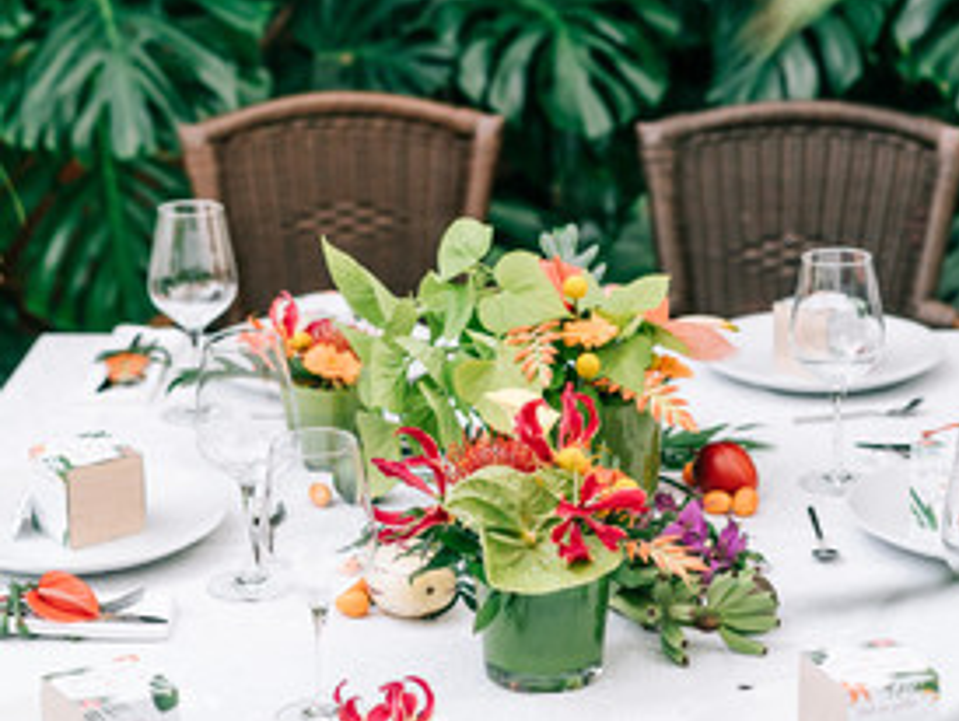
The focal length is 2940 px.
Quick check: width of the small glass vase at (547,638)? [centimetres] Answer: 10 centimetres
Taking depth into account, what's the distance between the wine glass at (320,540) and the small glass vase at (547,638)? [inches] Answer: 8 inches
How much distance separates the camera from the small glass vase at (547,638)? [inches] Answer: 86 inches
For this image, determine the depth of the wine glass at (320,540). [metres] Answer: 2.09 metres
